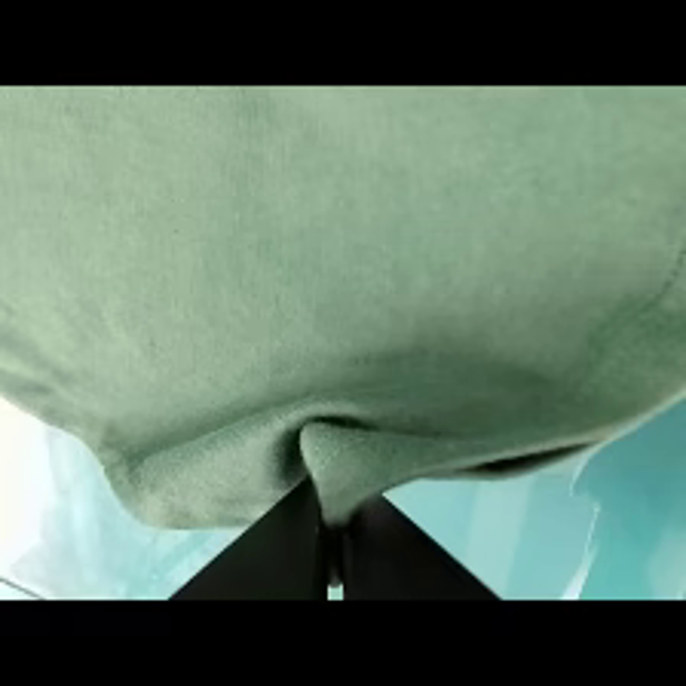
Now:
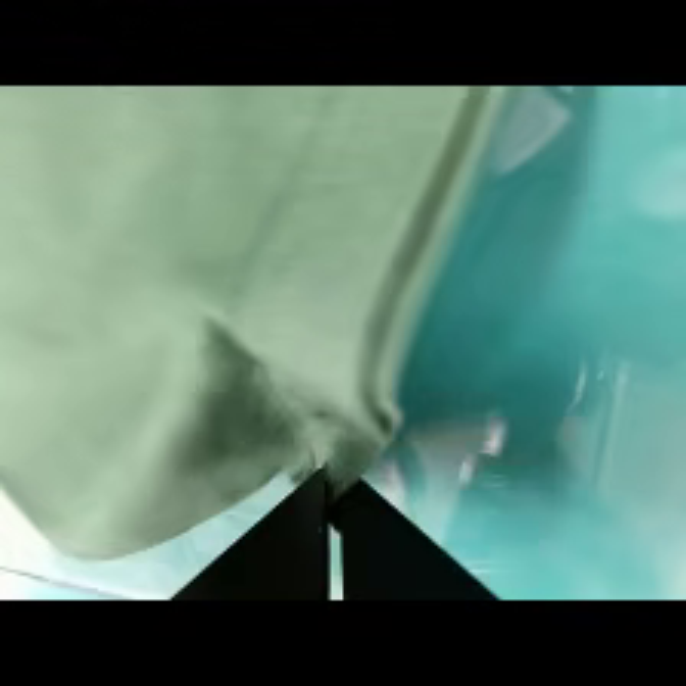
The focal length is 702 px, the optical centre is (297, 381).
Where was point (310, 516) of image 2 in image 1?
on the gripper
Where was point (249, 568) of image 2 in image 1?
on the gripper
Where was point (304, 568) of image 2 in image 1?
on the gripper
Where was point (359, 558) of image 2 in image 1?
on the gripper
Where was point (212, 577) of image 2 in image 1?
on the gripper
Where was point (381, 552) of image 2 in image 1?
on the gripper
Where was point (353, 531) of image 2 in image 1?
on the gripper
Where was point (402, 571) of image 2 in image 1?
on the gripper
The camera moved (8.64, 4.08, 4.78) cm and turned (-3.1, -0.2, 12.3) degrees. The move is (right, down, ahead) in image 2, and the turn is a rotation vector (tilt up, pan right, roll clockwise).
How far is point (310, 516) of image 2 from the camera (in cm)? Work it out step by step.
In image 1: it moves with the camera, so can't triangulate
Depth ≈ 13.6 cm
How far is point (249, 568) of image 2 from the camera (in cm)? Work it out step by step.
In image 1: it moves with the camera, so can't triangulate
Depth ≈ 11.4 cm
